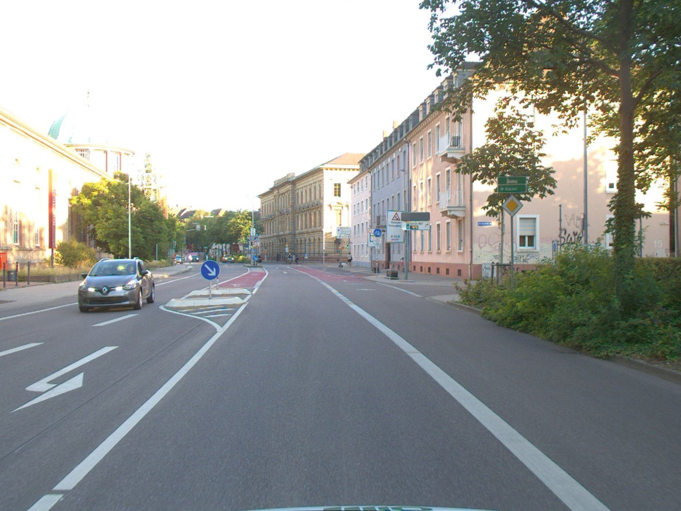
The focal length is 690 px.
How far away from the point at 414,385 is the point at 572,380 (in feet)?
7.11

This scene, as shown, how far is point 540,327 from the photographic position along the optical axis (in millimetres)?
14134

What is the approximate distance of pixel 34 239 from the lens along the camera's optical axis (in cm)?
5055

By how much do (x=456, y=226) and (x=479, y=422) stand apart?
1545 inches

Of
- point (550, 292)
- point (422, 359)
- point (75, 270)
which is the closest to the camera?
point (422, 359)

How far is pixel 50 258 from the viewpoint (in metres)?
45.6

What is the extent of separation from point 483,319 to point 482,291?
14.1ft

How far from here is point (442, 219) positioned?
1920 inches

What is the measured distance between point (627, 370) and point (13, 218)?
4454 cm

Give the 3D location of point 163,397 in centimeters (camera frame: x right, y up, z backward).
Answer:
(-192, -147, -747)

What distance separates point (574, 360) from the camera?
10677 millimetres

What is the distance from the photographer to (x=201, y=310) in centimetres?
1914

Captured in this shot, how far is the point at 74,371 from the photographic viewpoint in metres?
9.24

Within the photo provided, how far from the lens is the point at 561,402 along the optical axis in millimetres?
7417

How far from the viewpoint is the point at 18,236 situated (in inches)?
1899

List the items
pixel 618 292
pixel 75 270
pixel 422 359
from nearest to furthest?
pixel 422 359 < pixel 618 292 < pixel 75 270

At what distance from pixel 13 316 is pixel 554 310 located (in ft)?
47.0

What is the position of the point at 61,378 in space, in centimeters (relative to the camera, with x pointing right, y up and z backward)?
(-353, -148, -872)

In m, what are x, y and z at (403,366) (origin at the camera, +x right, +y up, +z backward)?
(0.88, -1.47, -9.57)

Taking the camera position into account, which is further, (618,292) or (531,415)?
(618,292)

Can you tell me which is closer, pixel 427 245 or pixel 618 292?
pixel 618 292

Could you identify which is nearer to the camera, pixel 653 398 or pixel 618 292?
pixel 653 398

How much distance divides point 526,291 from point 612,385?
6.45m
